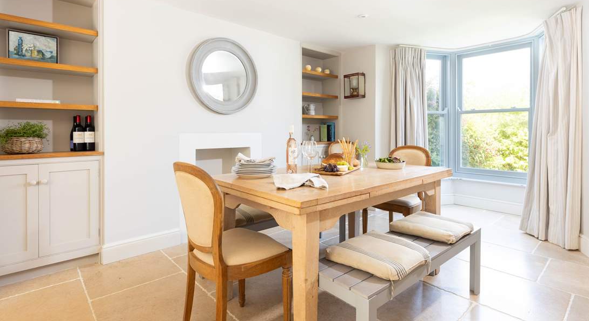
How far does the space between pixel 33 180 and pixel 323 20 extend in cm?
309

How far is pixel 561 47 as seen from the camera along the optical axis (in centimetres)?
311

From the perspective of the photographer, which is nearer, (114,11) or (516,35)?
(114,11)

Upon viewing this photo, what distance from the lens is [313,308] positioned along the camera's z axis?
142 cm

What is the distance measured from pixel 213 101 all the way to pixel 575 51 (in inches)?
141

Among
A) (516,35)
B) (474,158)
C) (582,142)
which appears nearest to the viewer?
(582,142)

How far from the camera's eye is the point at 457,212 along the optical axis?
4.36 meters

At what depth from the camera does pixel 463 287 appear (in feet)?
7.24

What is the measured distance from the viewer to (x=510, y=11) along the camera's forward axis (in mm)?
3197

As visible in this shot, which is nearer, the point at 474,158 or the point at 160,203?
the point at 160,203

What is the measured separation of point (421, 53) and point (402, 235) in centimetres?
345

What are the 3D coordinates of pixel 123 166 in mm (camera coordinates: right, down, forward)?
(-1539, 57, 2721)

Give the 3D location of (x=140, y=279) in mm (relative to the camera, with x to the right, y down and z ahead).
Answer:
(-1184, 916, 2330)

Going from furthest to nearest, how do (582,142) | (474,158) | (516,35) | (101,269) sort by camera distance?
(474,158) → (516,35) → (582,142) → (101,269)

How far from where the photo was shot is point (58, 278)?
2348 mm

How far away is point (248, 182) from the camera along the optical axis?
1716 millimetres

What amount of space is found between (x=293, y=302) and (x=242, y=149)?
248 centimetres

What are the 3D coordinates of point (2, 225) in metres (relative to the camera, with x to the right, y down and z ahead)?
(-2.13, 0.47, 2.19)

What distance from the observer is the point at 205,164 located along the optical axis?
141 inches

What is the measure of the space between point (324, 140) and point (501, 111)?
8.24 feet

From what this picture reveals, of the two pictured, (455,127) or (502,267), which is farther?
(455,127)

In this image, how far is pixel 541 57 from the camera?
3.42 m

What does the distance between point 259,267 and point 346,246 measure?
45 centimetres
